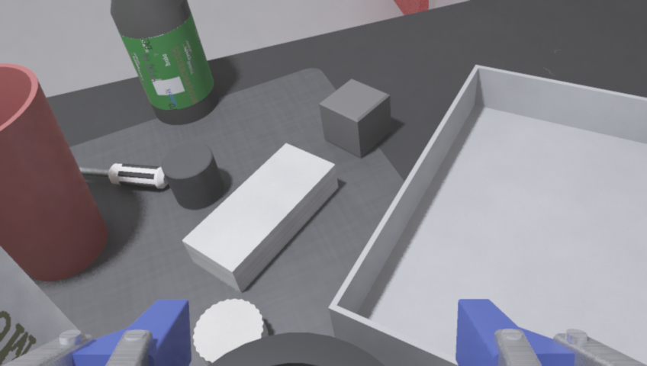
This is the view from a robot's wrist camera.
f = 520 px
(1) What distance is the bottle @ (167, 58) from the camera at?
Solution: Estimated at 361mm.
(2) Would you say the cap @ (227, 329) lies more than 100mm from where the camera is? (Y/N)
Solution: Y
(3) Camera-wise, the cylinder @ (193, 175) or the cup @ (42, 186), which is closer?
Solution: That would be the cup.
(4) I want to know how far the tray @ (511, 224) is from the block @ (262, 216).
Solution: I get 142mm.
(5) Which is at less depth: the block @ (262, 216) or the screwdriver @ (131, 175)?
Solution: The block is closest.
